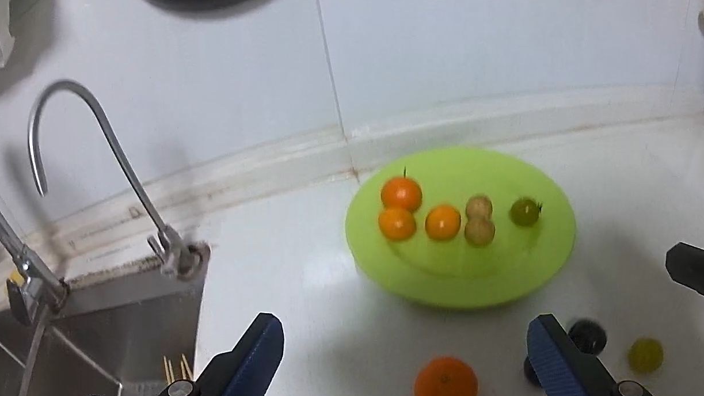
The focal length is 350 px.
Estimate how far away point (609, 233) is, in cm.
31.4
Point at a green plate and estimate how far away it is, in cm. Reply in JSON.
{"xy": [455, 273], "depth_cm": 29.3}
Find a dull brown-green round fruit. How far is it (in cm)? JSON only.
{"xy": [481, 231], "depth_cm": 30.0}
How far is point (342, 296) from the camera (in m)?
0.294
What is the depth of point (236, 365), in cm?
7.9
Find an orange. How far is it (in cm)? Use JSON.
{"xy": [445, 387], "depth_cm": 19.8}
